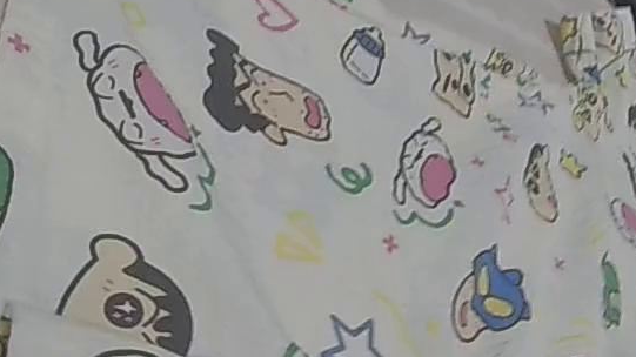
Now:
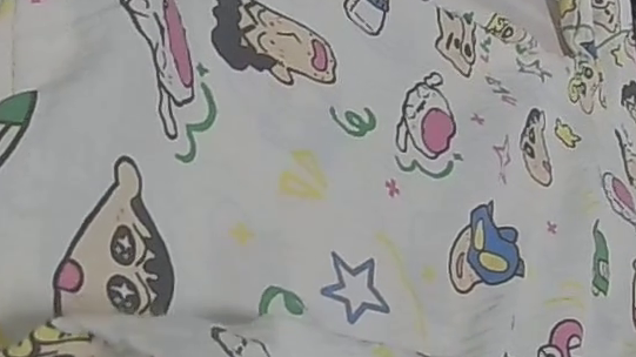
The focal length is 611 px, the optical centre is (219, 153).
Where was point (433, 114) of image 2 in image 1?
[431, 161]
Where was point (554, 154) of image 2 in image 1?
[559, 187]
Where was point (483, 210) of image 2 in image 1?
[487, 255]
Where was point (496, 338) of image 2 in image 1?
out of view
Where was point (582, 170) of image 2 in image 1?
[589, 201]
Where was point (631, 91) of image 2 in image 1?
out of view
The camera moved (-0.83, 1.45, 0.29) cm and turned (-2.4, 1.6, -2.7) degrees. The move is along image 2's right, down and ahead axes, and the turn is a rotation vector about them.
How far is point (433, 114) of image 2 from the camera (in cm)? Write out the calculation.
Same point in image 1: (431, 161)
Lens distortion: too large to triangulate
Depth ≈ 27.3 cm
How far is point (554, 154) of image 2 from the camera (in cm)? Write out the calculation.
Same point in image 1: (559, 187)
Lens distortion: too large to triangulate
Depth ≈ 33.2 cm
